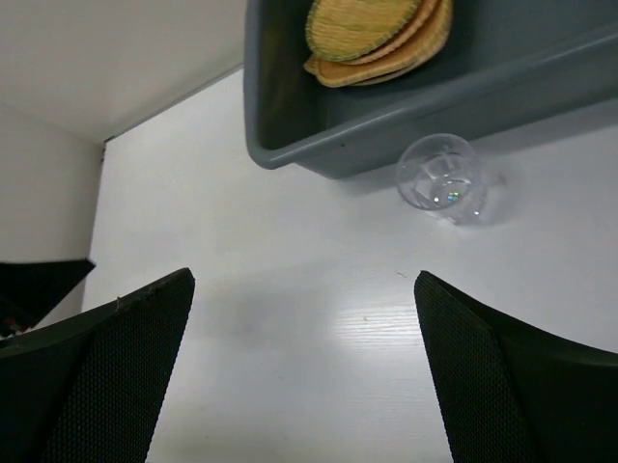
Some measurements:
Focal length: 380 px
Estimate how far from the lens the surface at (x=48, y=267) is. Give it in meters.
0.374 meters.

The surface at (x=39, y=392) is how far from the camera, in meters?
0.069 meters.

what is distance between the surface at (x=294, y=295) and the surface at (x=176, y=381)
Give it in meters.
0.269 meters.

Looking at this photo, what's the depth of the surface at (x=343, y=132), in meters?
0.385 meters.

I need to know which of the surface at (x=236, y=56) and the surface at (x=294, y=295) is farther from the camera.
The surface at (x=236, y=56).

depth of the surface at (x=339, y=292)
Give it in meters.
0.505 meters.

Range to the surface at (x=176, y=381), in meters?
0.624 meters.

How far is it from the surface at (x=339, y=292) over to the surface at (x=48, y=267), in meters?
0.328 meters.

